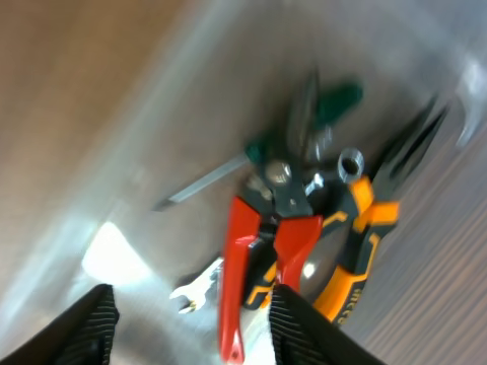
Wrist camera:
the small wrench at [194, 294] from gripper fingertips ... 12.7 cm
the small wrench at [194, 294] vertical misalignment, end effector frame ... down 8.9 cm
